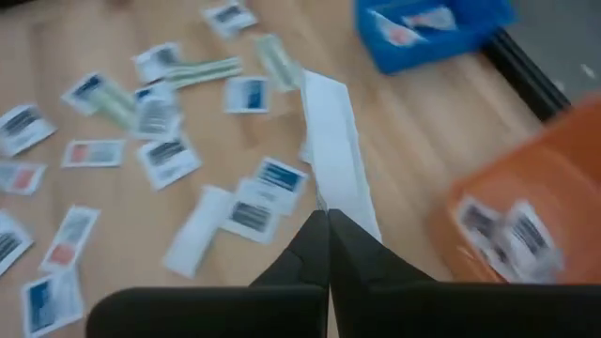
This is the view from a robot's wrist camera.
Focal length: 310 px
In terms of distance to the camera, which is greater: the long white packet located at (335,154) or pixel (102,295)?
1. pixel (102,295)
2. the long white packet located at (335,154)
1. pixel (102,295)
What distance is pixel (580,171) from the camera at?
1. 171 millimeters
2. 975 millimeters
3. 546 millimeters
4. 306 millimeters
4. 306 millimeters
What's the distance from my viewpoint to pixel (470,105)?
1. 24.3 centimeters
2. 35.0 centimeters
2. 35.0 centimeters
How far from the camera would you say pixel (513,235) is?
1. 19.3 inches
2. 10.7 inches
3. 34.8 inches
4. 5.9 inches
2. 10.7 inches
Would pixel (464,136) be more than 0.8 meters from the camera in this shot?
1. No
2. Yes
1. No
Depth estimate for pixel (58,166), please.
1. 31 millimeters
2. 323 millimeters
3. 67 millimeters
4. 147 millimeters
2. 323 millimeters
